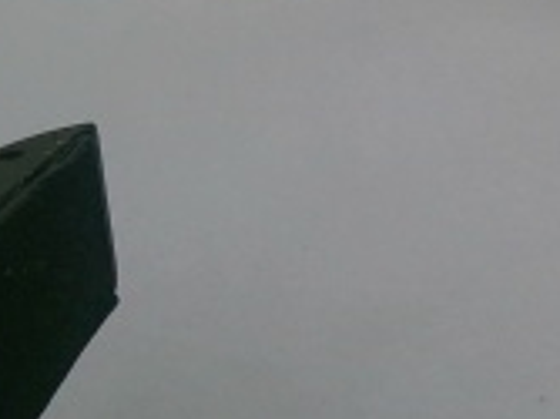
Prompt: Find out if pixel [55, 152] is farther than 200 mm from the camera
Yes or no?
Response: no

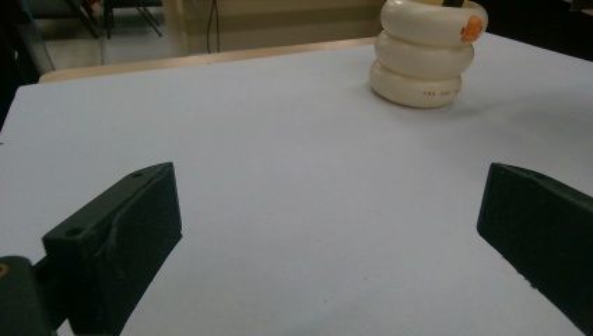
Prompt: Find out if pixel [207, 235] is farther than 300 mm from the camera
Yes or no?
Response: no

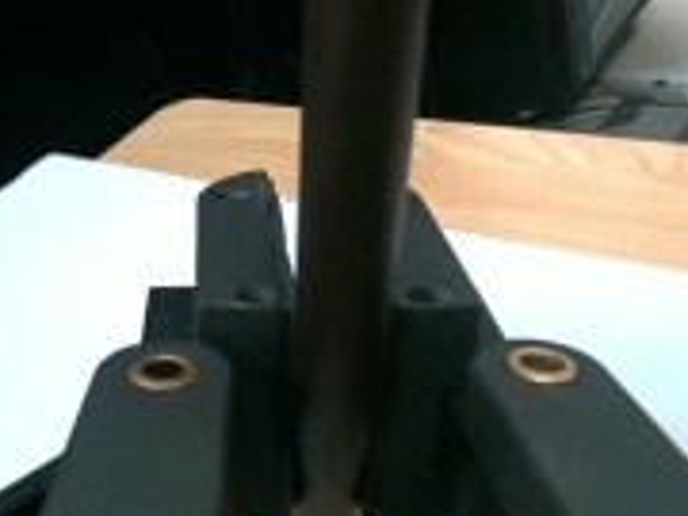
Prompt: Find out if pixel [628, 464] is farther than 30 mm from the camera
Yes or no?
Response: yes

